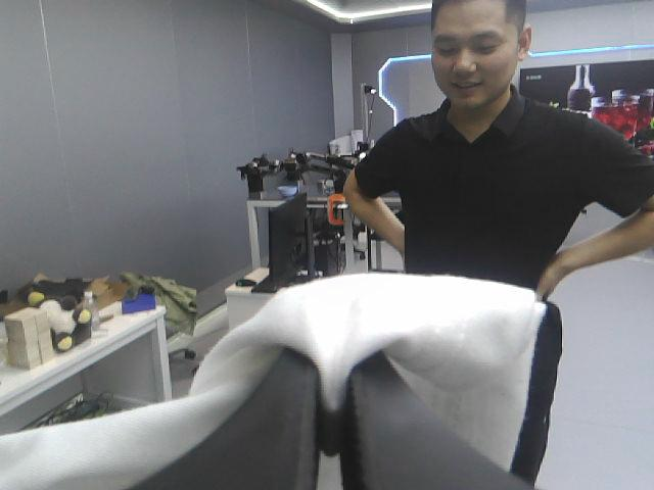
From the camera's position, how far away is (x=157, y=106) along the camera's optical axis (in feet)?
10.728

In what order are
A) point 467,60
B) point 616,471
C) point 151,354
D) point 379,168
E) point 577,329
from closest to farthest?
point 467,60, point 379,168, point 616,471, point 151,354, point 577,329

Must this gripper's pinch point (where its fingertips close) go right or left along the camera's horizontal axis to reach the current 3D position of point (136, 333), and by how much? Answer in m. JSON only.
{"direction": "left", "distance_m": 0.826}

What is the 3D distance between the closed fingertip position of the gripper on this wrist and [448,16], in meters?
0.849

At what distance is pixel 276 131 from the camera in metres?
4.688

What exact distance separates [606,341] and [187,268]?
9.091 feet

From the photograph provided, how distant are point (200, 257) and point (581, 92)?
145.65 inches

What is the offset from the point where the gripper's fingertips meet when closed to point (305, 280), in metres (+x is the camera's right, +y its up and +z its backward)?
(-0.113, -0.286, -2.592)

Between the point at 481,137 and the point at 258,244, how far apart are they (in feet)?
8.248

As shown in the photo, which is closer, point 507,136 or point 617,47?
point 507,136

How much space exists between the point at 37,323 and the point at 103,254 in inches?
51.61

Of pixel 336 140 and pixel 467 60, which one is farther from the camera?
pixel 336 140

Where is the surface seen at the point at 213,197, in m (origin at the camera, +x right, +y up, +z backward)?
(-0.863, 0.182, -3.868)

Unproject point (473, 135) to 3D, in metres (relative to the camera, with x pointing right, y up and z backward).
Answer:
(0.289, 0.168, -0.989)

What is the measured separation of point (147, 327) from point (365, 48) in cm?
422.1

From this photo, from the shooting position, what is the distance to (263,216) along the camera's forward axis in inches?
136.66

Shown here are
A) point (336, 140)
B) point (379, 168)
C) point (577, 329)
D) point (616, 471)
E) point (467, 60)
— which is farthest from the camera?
point (336, 140)

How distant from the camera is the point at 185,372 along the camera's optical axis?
3031 mm

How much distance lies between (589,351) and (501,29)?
265.3 cm

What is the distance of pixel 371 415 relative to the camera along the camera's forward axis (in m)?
0.078

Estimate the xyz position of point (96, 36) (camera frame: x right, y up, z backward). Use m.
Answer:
(-1.266, 1.025, -2.818)

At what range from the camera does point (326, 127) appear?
18.590 feet

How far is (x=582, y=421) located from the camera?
229.6cm

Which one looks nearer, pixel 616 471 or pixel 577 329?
pixel 616 471

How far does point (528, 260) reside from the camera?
3.406ft

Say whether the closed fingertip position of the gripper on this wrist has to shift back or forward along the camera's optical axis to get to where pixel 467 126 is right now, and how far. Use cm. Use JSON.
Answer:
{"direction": "forward", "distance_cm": 86.3}

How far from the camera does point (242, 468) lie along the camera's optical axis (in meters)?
0.063
